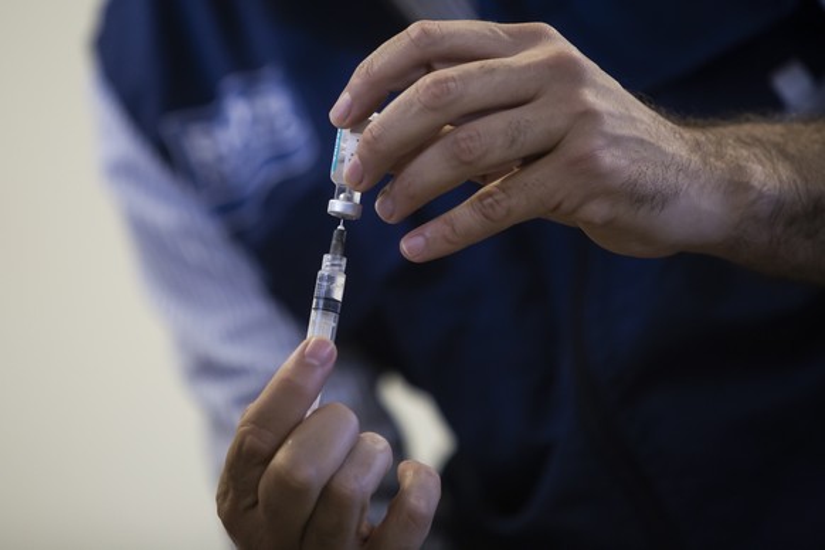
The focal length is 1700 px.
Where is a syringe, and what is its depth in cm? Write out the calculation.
Location: (329, 288)
Endpoints: (319, 335), (342, 220)
Apparent span = √((342 − 319)² + (335 − 220)²) = 117 px
Actual span ≈ 4.5 cm
Distance from the camera = focal length × actual span / apparent span = 1700 × 4.5 / 117 = 65.4 cm
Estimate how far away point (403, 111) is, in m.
0.603
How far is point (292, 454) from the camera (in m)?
0.625
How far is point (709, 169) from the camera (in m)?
0.652
